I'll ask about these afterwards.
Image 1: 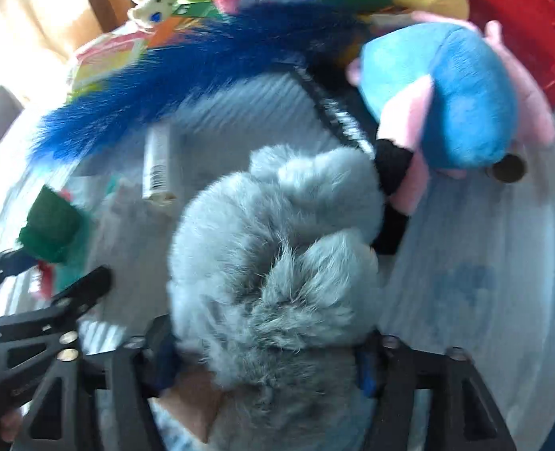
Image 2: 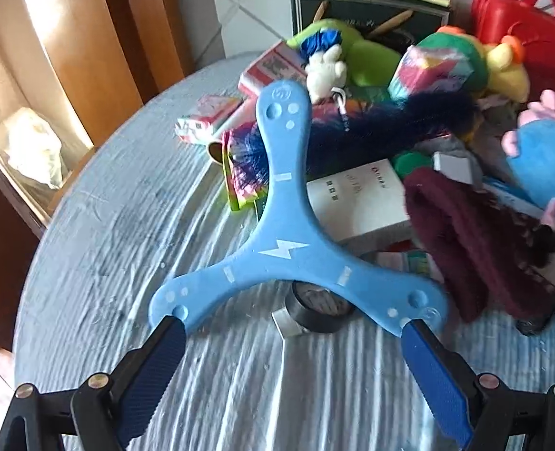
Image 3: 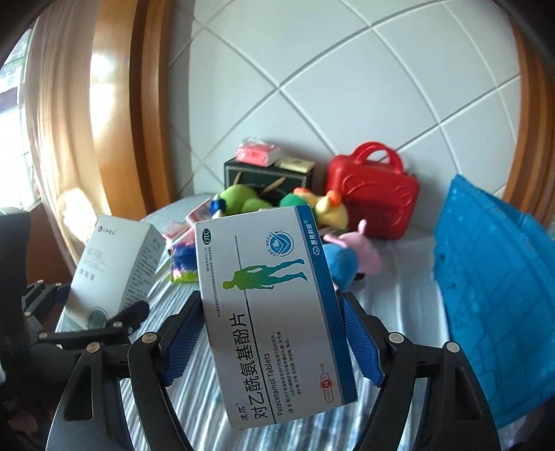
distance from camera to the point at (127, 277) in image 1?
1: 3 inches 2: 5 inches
2

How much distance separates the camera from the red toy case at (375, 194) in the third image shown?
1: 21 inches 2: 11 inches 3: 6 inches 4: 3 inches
1

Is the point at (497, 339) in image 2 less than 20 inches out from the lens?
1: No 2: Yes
2

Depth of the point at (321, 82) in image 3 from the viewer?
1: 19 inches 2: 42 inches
1

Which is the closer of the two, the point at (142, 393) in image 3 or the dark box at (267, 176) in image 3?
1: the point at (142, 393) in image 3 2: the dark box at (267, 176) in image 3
1

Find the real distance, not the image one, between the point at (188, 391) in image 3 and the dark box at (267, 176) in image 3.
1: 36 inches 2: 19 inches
2

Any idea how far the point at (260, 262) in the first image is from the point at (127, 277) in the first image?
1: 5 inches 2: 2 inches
1

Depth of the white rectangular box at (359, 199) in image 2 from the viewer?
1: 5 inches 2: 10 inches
2

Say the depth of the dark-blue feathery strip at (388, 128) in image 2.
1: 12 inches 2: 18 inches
1

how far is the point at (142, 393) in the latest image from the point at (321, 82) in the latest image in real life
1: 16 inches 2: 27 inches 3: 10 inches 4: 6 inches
2

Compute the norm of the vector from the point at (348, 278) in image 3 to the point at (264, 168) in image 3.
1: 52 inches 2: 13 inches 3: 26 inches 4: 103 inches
2

